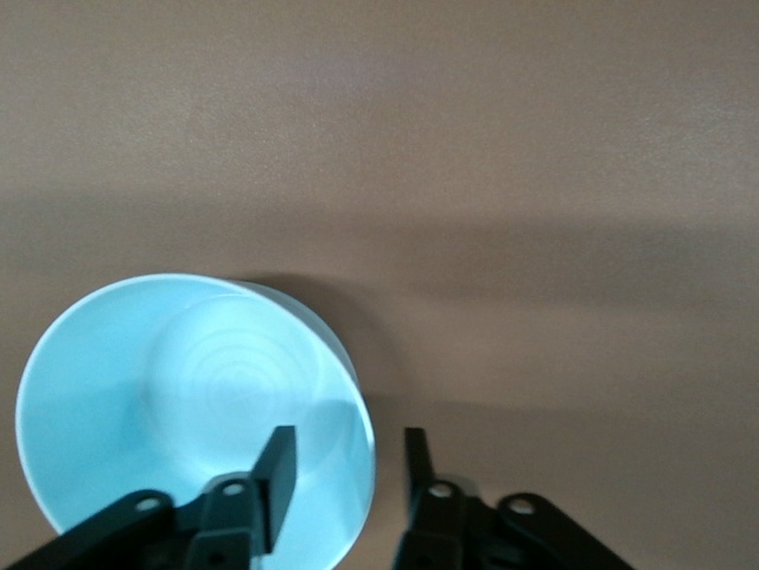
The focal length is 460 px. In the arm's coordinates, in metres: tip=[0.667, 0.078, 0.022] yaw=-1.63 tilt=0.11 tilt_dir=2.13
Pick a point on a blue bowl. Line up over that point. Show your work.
Blue bowl: pixel (189, 393)
Going straight down, the gripper lands at: (354, 447)
Gap right in the picture ≈ -0.069 m
Gap up in the picture ≈ 0.014 m
Picture right, in the arm's axes = (cos(yaw), sin(yaw)) = (cos(-1.63), sin(-1.63)) = (-0.059, -0.998)
Picture up, in the arm's axes = (-sin(yaw), cos(yaw)) = (0.998, -0.059)
Move = gap right * picture right + gap up * picture up = -0.069 * (-0.059, -0.998) + 0.014 * (0.998, -0.059) = (0.018, 0.068) m
New position = tip + move = (0.667, 0.078) + (0.018, 0.068) = (0.685, 0.146) m
Distance to move = sqrt(0.018^2 + 0.068^2) = 0.070 m
Already lined up (within 0.02 m)? 0.070 >= 0.02, so no
